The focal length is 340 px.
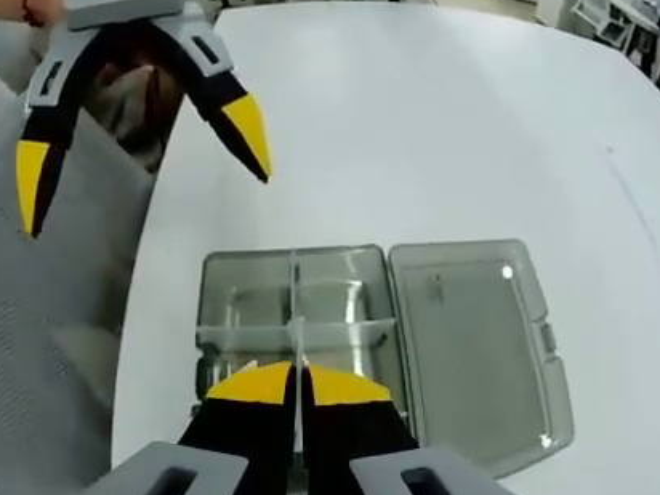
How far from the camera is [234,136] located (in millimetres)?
172

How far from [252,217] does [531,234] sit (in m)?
0.255

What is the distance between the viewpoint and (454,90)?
395 millimetres

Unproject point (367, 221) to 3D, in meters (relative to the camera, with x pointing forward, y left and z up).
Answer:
(0.281, -0.031, 0.021)

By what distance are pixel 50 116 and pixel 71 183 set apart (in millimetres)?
121

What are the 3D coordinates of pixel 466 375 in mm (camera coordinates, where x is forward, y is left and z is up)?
(191, -87, -82)

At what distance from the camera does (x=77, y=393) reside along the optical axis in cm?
18.6

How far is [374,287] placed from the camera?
0.750 feet

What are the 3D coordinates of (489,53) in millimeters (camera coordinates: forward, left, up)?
(471, -286, 325)

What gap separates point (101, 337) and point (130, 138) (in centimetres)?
78.6

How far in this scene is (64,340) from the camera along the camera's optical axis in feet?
0.636

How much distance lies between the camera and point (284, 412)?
0.261ft

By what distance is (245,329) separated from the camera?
18.0 centimetres

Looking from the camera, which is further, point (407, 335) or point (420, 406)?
point (407, 335)

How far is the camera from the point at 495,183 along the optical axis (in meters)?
0.309

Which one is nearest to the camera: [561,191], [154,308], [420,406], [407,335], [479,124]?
[420,406]

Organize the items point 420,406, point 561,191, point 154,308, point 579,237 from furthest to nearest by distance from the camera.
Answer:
point 561,191, point 579,237, point 154,308, point 420,406

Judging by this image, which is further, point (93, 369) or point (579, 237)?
point (579, 237)

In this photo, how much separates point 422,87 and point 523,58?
28.5 centimetres

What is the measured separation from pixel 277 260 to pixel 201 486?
0.558 ft

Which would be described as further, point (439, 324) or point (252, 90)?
point (252, 90)

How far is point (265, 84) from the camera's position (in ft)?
1.283

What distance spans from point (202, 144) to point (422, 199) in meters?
0.230
